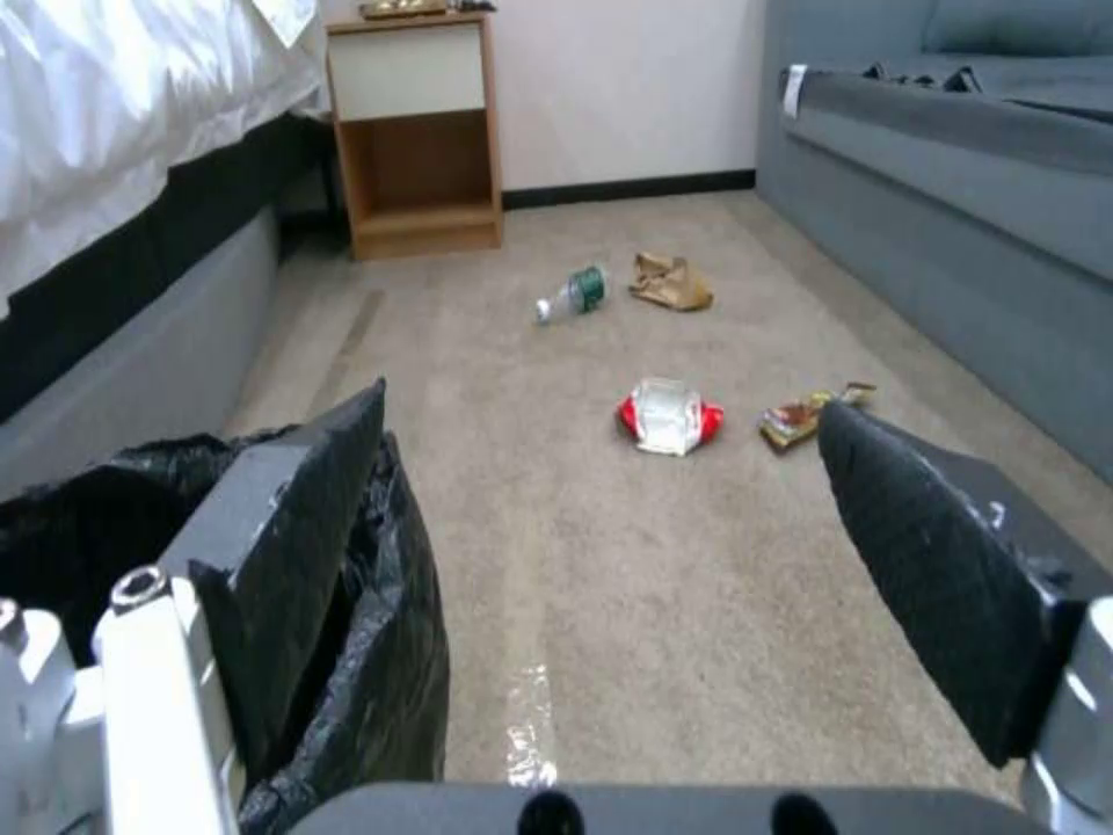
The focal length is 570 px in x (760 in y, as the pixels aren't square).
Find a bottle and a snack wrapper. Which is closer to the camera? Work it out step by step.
Bottle: pixel (584, 288), depth ≈ 116.1 cm
Snack wrapper: pixel (662, 413), depth ≈ 81.0 cm
Compare the depths: 81.0 < 116.1
Answer: snack wrapper
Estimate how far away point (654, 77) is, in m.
1.70
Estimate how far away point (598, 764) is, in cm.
47.9
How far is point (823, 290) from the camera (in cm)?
119.6
